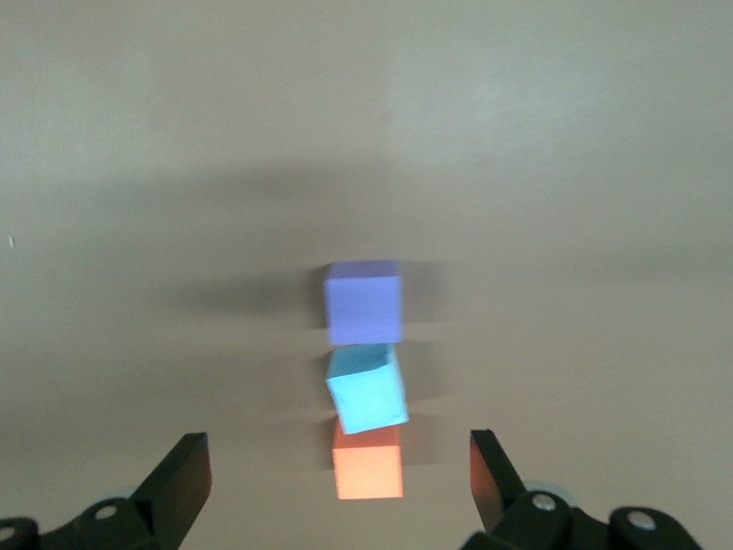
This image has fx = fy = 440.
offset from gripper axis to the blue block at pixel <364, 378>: 0.9 centimeters right and 5.8 centimeters down
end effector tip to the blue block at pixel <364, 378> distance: 23.6 centimeters
